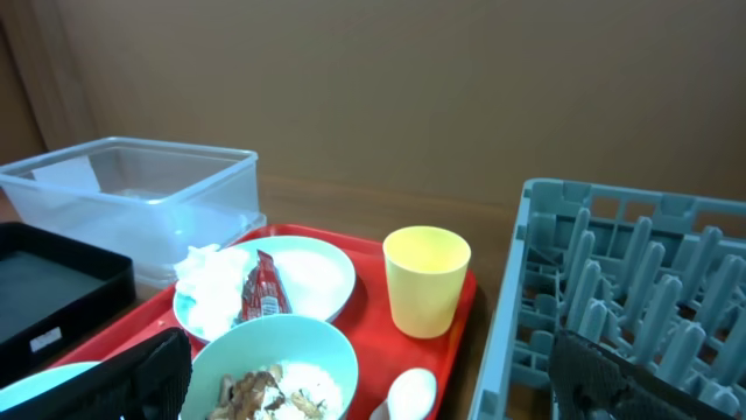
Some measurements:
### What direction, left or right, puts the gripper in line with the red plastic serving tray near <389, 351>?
right

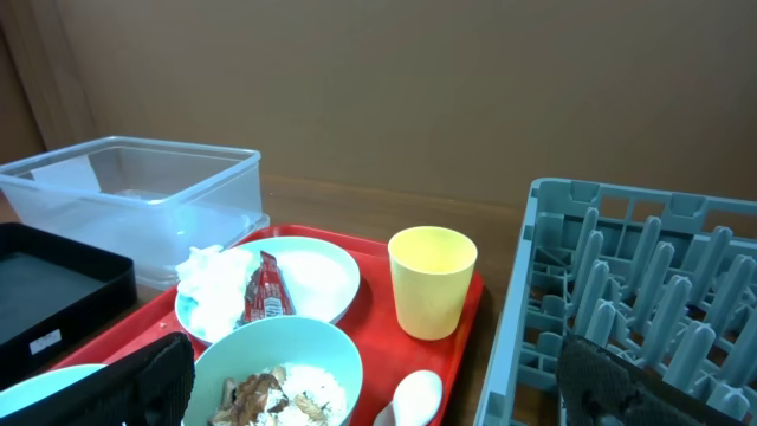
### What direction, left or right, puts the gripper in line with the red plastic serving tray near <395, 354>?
right

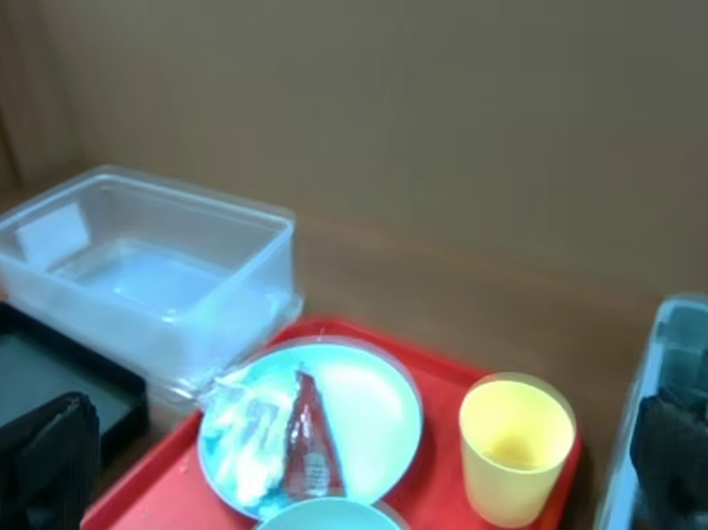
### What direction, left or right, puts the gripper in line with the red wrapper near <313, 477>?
left

